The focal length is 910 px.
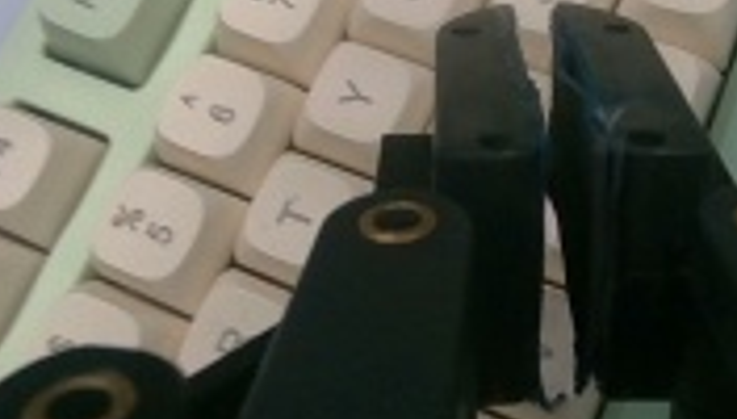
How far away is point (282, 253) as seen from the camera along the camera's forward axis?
0.13 meters

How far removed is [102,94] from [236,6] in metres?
0.03

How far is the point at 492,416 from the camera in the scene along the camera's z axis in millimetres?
114

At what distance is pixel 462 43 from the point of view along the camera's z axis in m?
0.10

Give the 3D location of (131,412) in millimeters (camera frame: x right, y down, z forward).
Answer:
(-16, 14, 65)

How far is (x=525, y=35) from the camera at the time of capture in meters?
0.13

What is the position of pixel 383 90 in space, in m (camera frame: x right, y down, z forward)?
(0.002, -0.017, 0.131)

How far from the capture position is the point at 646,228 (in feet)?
0.27

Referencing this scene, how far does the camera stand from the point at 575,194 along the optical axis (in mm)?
92

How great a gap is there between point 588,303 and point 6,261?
3.49 inches

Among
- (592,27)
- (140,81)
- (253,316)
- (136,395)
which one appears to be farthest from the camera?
(140,81)

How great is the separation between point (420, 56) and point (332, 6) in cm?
1.6

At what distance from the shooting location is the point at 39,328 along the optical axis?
0.432 ft

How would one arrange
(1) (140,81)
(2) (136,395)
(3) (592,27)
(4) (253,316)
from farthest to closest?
1. (1) (140,81)
2. (4) (253,316)
3. (3) (592,27)
4. (2) (136,395)

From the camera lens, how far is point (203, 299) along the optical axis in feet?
0.43

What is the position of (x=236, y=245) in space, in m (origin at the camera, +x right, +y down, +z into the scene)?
(-0.018, 0.005, 0.133)

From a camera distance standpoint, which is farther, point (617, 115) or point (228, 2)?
point (228, 2)

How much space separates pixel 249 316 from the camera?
12.7 centimetres

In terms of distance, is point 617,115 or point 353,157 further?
point 353,157

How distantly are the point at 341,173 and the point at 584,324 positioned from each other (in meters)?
0.05

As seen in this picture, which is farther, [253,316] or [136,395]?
[253,316]

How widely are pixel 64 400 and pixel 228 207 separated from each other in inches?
2.64

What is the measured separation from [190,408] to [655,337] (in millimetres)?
43
